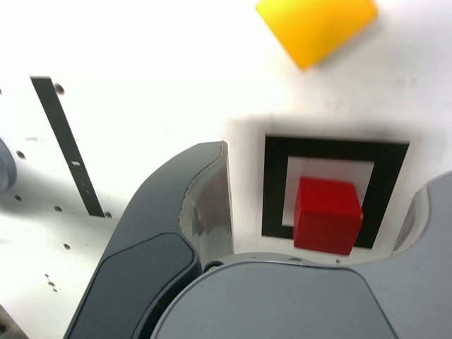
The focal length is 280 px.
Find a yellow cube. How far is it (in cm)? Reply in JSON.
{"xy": [316, 25], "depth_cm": 12.5}
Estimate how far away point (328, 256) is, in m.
0.258
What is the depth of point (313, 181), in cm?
21.4
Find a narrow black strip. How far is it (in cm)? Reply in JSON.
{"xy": [67, 145], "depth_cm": 25.3}
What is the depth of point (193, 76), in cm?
19.3
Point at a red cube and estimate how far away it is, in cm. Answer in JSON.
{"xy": [326, 216], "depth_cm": 18.2}
